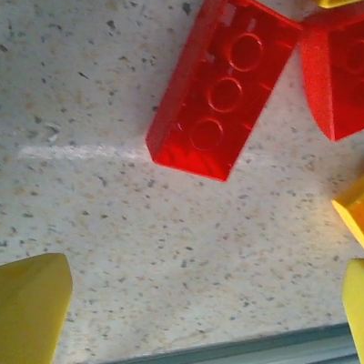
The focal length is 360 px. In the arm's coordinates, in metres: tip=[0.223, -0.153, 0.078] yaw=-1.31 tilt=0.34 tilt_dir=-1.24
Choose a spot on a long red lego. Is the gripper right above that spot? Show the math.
Long red lego: pixel (225, 82)
Going straight down, the gripper lands at: (152, 158)
Offset right in the picture ≈ 0.023 m
Offset up in the picture ≈ 0.037 m
Picture right, in the arm's axes = (cos(yaw), sin(yaw)) = (cos(-1.31), sin(-1.31)) = (0.258, -0.966)
Picture up, in the arm's axes = (-sin(yaw), cos(yaw)) = (0.966, 0.258)
Move = offset right × picture right + offset up × picture up = 0.023 × (0.258, -0.966) + 0.037 × (0.966, 0.258) = (0.042, -0.013) m
New position = tip + move = (0.223, -0.153) + (0.042, -0.013) = (0.265, -0.166) m
Distance to move = √(0.042² + (-0.013)²) = 0.044 m
Lined up (within 0.02 m)? 0.044 ≥ 0.02, so no
